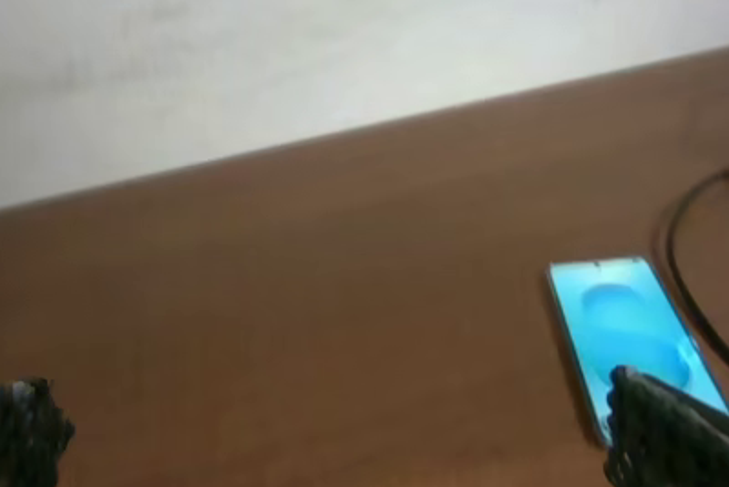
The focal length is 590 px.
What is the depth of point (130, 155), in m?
0.634
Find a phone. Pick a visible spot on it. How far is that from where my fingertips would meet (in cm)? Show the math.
Where the fingertips would meet: pixel (334, 406), depth ≈ 9.5 cm
Phone: pixel (620, 318), depth ≈ 37.4 cm
Forward = object depth - fingertip depth = 37.4 - 9.5 = 27.9 cm
Right of the fingertips ≈ 17.9 cm
Down from the fingertips ≈ 4.3 cm
Distance = √(forward² + right² + down²) = √(27.9² + 17.9² + 4.3²) = 33.4 cm
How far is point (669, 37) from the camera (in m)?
0.691
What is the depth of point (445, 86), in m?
0.669
